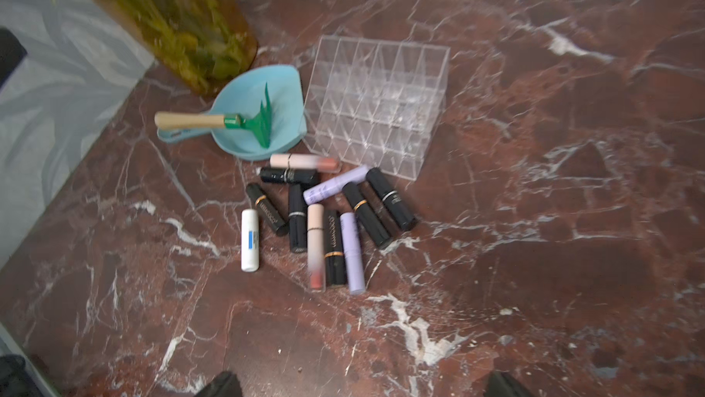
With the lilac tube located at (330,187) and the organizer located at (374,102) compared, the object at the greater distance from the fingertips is the organizer.
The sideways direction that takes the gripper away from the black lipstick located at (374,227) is left.
